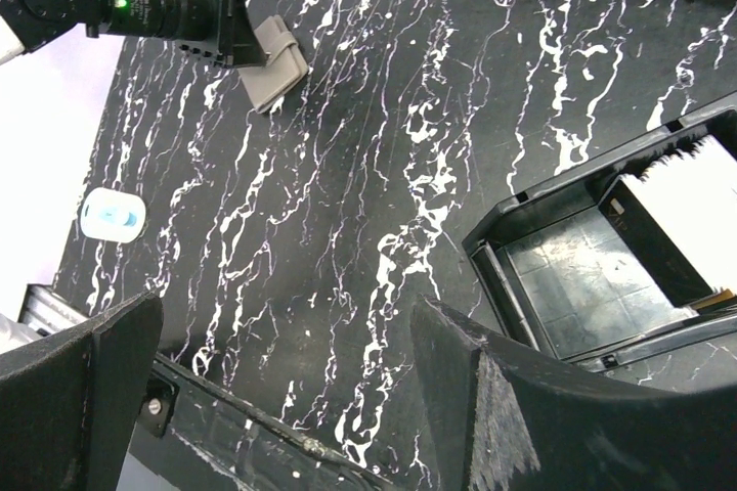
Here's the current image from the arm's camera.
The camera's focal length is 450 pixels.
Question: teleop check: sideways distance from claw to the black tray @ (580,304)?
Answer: Should be 8.6 inches to the right.

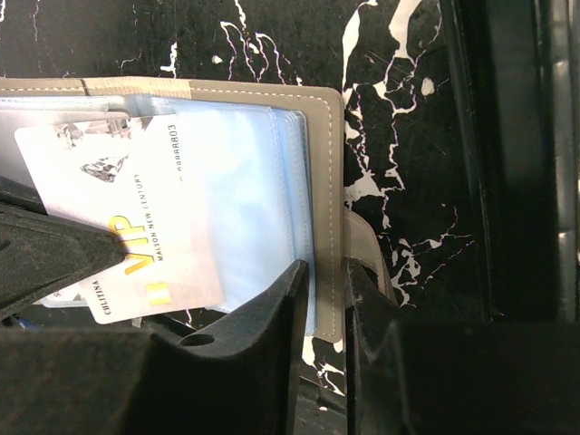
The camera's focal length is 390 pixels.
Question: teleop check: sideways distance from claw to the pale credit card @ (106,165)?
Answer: Should be 3.1 inches to the left.

